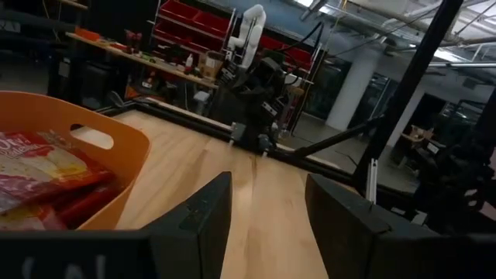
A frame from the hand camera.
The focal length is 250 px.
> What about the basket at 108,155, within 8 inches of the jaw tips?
no
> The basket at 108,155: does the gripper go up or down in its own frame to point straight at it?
down
